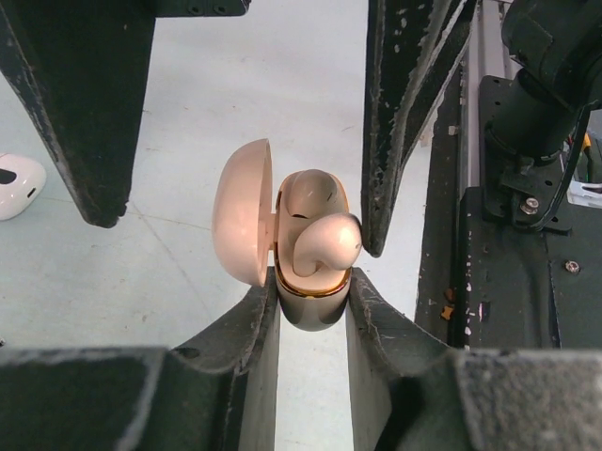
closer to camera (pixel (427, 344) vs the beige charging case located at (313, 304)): pixel (427, 344)
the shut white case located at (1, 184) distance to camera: 29 cm
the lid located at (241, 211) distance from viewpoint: 11 cm
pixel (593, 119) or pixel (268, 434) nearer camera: pixel (268, 434)
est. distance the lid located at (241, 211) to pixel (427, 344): 6 cm
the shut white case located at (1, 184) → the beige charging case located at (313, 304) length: 28 cm
